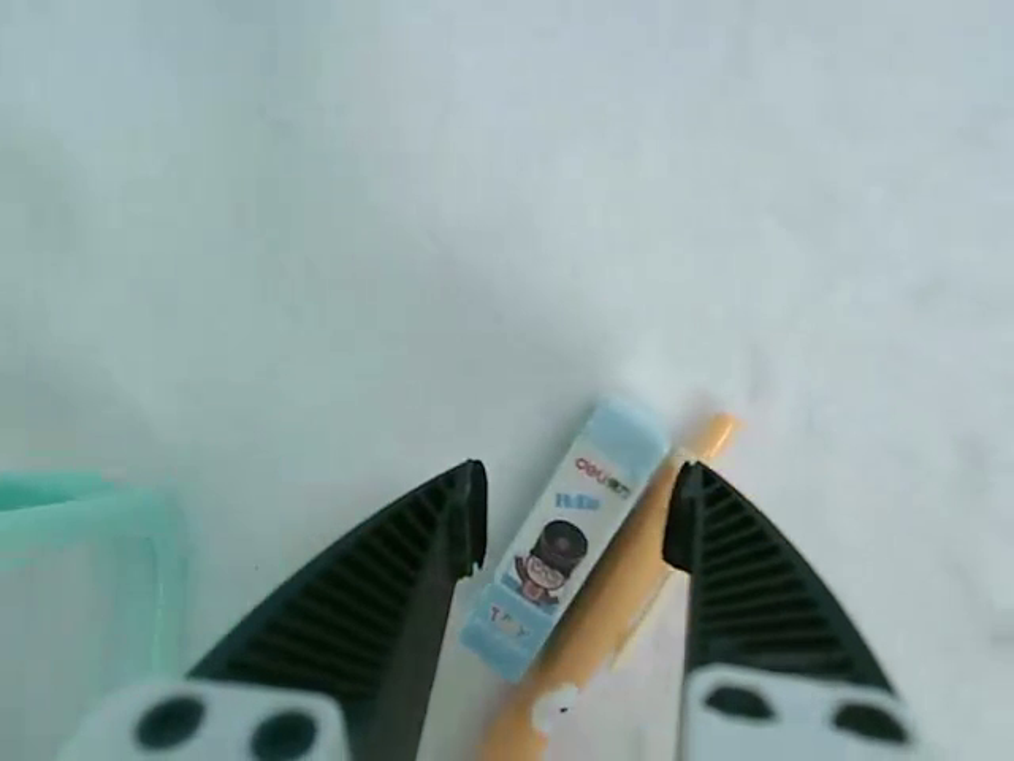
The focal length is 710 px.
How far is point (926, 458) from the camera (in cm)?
15.3
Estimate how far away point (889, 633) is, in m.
0.158
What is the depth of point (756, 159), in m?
0.152
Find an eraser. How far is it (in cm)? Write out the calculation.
Pixel: (621, 444)
Opposite edges: (483, 660), (644, 409)
Size in pixels = √((644 − 483)² + (660 − 409)²) = 298 px
True size ≈ 6.8 cm
Depth = focal length × true size / size in pixels = 710 × 6.8 / 298 = 16.2 cm
